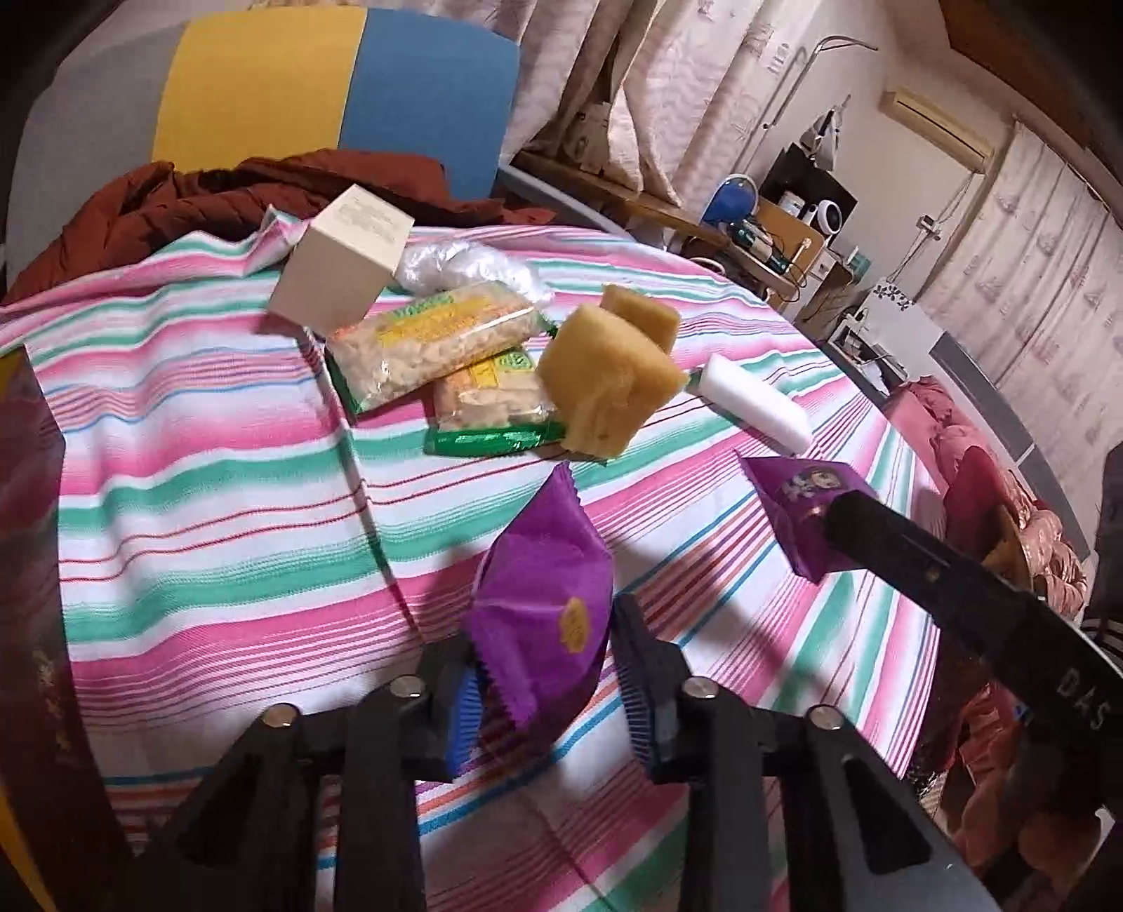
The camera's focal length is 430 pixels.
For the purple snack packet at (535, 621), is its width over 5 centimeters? No.
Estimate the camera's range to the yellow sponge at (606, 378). Approximately 17.1 centimeters.
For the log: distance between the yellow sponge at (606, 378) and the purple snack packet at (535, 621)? Approximately 11.0 centimeters.
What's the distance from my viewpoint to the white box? Approximately 15.6 centimeters.
